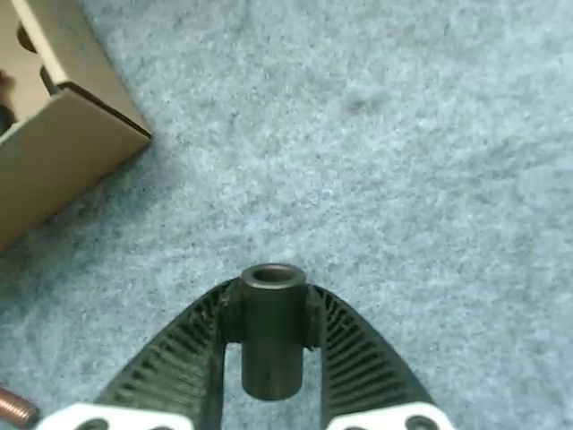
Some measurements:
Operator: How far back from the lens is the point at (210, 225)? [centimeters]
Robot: Somewhere near 16.4 cm.
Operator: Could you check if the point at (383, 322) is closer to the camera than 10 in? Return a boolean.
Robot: true
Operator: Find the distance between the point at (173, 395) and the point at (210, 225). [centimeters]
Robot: It comes to 9.0 cm.
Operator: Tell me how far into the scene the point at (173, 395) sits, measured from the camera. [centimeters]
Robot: Its depth is about 8.0 cm.
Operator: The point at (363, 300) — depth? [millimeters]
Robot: Around 146 mm.
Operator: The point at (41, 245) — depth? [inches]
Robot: Somewhere near 7.1 in.
